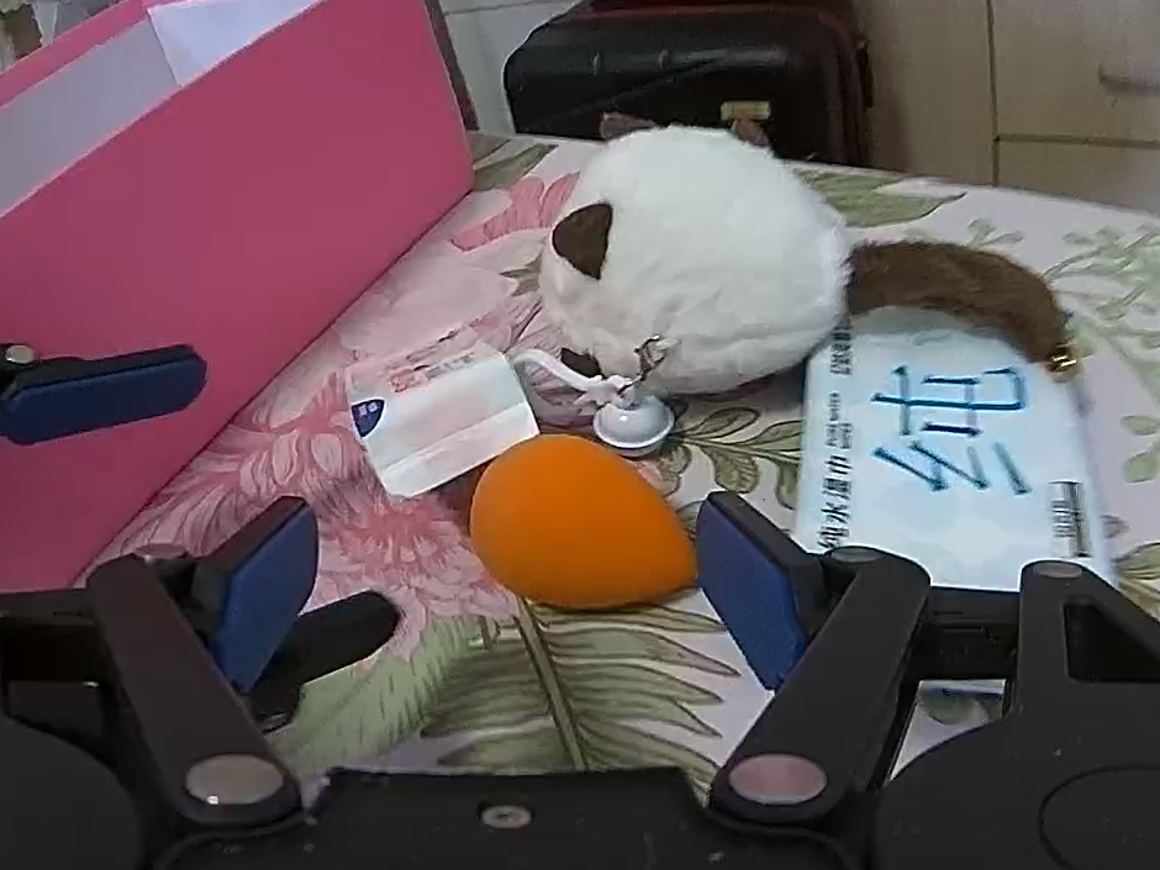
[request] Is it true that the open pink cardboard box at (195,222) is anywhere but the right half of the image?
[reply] yes
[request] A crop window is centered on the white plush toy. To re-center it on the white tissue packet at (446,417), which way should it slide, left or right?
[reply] left
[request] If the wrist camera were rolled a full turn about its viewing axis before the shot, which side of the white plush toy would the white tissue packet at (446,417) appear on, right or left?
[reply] left
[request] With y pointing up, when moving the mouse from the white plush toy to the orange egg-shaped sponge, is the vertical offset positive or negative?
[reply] negative
